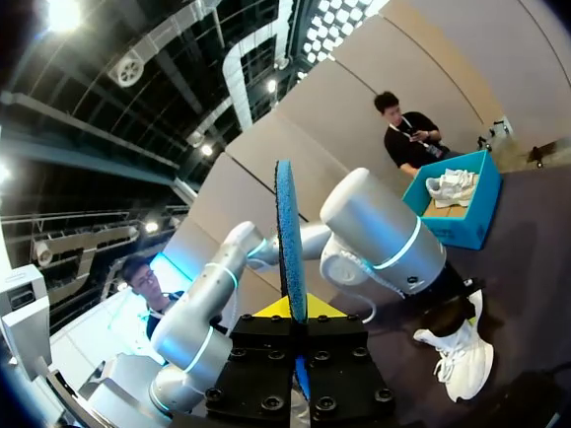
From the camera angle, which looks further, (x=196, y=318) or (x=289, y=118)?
(x=289, y=118)

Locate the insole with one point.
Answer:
(289, 233)

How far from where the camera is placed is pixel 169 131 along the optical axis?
478.1 cm

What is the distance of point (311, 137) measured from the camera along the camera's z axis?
1.865 m

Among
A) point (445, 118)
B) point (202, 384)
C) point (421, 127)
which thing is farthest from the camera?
point (445, 118)

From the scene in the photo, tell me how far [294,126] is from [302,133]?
10.0cm

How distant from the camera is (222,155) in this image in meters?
1.655

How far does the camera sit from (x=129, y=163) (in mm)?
4054

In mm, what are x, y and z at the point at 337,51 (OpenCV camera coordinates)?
(479, -1620, 1552)

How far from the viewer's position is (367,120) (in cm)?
174.3

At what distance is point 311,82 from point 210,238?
5.947ft

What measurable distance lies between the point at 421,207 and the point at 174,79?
192.88 inches

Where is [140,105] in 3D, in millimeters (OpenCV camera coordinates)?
(-3243, -2394, 3280)

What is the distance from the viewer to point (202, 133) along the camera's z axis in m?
5.277

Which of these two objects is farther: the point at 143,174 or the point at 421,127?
the point at 143,174

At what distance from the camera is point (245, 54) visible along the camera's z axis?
3.904 meters

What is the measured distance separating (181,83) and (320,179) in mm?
4185

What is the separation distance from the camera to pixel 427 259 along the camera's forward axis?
0.220 m

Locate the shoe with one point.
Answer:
(460, 355)
